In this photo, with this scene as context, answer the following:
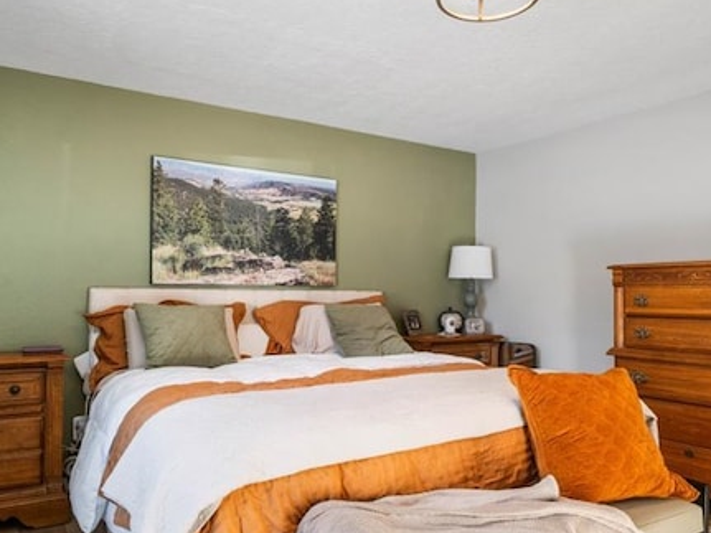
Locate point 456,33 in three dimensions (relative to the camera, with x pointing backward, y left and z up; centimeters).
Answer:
(-275, -48, 110)

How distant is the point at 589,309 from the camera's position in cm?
410

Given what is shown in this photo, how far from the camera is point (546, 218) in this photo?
445cm

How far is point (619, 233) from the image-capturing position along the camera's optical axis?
3.93 m

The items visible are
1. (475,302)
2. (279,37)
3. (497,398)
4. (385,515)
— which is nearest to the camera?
(385,515)

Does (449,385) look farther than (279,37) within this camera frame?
No

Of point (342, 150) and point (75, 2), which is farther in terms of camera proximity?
point (342, 150)

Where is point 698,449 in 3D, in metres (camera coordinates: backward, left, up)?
(-2.92, -1.82, -0.97)

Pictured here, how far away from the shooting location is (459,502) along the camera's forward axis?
162cm

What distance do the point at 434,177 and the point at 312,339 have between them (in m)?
1.98

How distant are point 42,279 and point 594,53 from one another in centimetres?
324

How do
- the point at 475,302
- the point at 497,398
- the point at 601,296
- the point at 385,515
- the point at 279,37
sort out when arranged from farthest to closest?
the point at 475,302
the point at 601,296
the point at 279,37
the point at 497,398
the point at 385,515

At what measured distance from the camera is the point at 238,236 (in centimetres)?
387

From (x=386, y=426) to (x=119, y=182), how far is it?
2.51 m

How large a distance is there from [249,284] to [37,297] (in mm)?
1254

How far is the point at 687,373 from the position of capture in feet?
9.85

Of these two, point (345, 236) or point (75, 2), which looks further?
point (345, 236)

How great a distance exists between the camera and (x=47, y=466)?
2830mm

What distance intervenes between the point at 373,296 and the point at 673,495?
266 cm

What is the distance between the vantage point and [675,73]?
319 centimetres

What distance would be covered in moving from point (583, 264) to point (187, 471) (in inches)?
135

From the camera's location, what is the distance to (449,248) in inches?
193

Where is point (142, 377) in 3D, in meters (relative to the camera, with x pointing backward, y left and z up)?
(-2.58, 0.96, -0.50)
